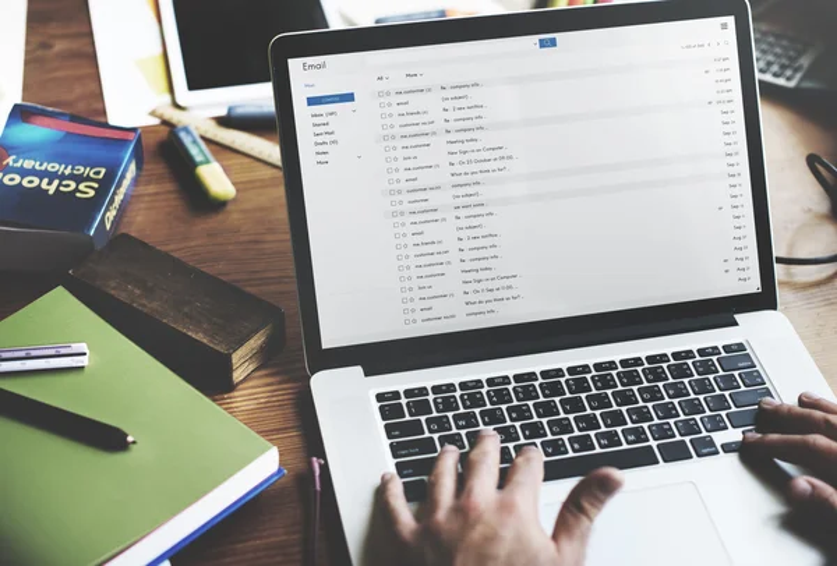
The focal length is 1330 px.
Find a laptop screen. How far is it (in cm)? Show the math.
Position in the image: (523, 180)
Edge pixels: (306, 205), (745, 151)
Size in the image = √((745 - 306)² + (205 - 151)²) = 442 px
True size ≈ 31.8 cm
Distance from the camera = focal length · true size / size in the image = 1330 · 31.8 / 442 = 95.7 cm
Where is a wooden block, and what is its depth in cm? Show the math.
Position in the image: (179, 312)
Edge pixels: (81, 265), (268, 357)
Size in the image = √((268 - 81)² + (357 - 265)²) = 208 px
True size ≈ 15.0 cm
Distance from the camera = focal length · true size / size in the image = 1330 · 15.0 / 208 = 95.9 cm
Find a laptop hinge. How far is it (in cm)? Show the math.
Position in the image: (550, 345)
Edge pixels: (363, 367), (734, 319)
Size in the image = √((734 - 363)² + (367 - 319)²) = 374 px
True size ≈ 27.0 cm
Distance from the camera = focal length · true size / size in the image = 1330 · 27.0 / 374 = 96.0 cm
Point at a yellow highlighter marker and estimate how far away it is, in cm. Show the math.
Position in the image: (202, 165)
Edge pixels: (177, 128), (228, 200)
Size in the image = √((228 - 177)² + (200 - 128)²) = 88 px
True size ≈ 7.3 cm
Distance from the camera = focal length · true size / size in the image = 1330 · 7.3 / 88 = 110.3 cm
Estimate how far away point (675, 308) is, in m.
0.974
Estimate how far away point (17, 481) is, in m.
0.832
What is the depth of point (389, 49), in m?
0.941
